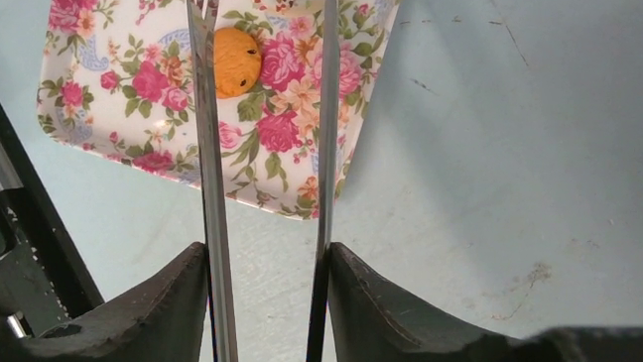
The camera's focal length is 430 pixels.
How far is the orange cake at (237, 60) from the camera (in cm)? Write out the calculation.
Actual span ≈ 3.9 cm
Endpoints: (237, 28), (237, 95)
Span in the image = 95 - 28 = 67 px
Depth = focal length * actual span / span in the image = 430 * 3.9 / 67 = 25.0 cm
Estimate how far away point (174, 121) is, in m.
0.28
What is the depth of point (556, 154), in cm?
22.4
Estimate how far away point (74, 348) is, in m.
0.06
